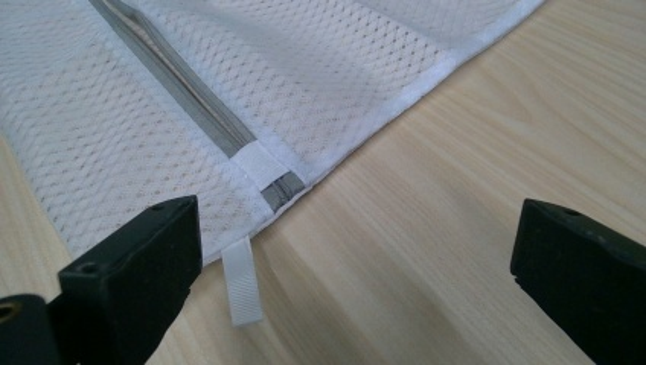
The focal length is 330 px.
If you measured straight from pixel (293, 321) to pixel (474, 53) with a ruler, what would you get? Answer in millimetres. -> approx 167 mm
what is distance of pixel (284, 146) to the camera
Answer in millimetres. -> Approximately 157 mm.
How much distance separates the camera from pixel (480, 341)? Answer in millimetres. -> 116 mm.
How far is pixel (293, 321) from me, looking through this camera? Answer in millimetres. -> I'd estimate 122 mm.
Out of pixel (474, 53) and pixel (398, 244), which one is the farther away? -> Pixel (474, 53) is more distant.
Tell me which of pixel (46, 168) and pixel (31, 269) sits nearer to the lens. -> The closer one is pixel (31, 269).
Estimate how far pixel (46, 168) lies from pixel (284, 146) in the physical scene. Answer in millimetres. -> I get 113 mm.
